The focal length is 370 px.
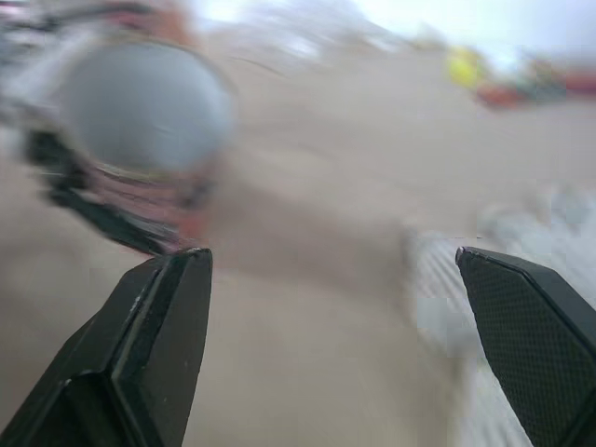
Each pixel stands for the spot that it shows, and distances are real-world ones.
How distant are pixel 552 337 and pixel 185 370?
0.231 feet

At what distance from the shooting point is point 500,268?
0.268ft

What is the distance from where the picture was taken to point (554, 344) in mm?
64

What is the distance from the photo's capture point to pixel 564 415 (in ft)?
0.203

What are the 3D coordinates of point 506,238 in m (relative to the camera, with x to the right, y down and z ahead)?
(0.131, 0.008, 0.228)

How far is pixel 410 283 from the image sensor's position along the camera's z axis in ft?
0.688

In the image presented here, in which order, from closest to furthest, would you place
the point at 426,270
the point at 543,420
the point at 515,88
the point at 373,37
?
the point at 543,420
the point at 426,270
the point at 515,88
the point at 373,37

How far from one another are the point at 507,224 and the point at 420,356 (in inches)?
4.64

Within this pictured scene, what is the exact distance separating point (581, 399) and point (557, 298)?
0.056ft

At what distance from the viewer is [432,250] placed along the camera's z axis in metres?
0.227

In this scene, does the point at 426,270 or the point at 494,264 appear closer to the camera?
the point at 494,264

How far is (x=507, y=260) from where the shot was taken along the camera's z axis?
8.3 centimetres

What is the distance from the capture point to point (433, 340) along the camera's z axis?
182 millimetres

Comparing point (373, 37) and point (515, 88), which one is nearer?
point (515, 88)

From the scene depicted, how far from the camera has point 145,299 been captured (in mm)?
66

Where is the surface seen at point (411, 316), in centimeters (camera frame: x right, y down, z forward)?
(5.9, 4.8, 19.4)

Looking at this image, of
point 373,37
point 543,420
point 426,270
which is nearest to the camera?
point 543,420

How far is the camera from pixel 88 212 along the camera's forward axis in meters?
0.199

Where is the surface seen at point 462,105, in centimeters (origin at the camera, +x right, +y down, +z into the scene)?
(17.6, -13.0, 39.0)

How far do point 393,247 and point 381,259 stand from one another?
13 mm

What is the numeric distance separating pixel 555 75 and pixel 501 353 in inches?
18.98

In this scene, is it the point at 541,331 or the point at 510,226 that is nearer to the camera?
the point at 541,331
